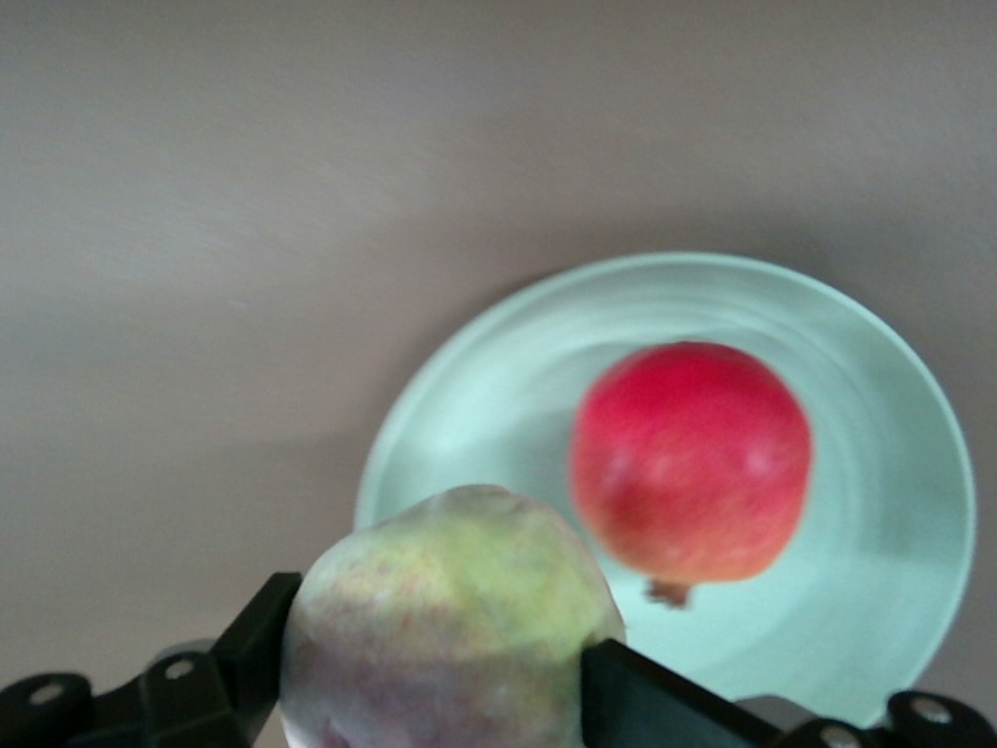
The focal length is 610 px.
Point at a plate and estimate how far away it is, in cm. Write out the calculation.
Location: (838, 627)
Edge pixels: (449, 339), (966, 579)
Apparent size = sqrt((966 - 449)^2 + (579 - 339)^2) = 570 px
True size: about 21.2 cm
Distance = focal length * true size / apparent size = 610 * 21.2 / 570 = 22.7 cm
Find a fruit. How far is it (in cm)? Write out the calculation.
Location: (690, 455)
Edge pixels: (600, 543), (784, 385)
Apparent size = sqrt((784 - 600)^2 + (543 - 385)^2) = 243 px
True size: about 7.8 cm
Distance = focal length * true size / apparent size = 610 * 7.8 / 243 = 19.6 cm
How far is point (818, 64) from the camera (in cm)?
20.8
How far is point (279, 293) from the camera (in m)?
0.230
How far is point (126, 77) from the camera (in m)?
0.213
